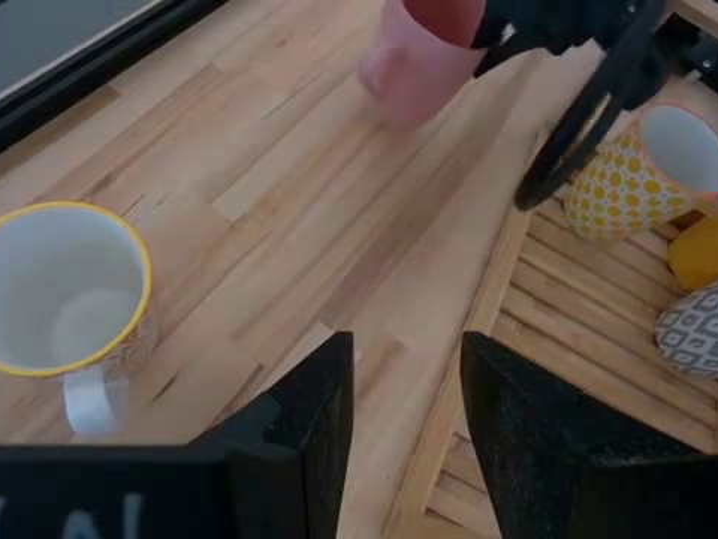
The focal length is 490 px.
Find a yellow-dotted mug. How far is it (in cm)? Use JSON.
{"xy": [661, 141], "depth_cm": 38.6}
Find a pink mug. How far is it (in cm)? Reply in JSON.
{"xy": [416, 69], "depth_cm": 35.1}
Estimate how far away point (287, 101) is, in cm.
42.8
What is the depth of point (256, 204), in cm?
38.4
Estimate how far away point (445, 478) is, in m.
0.341
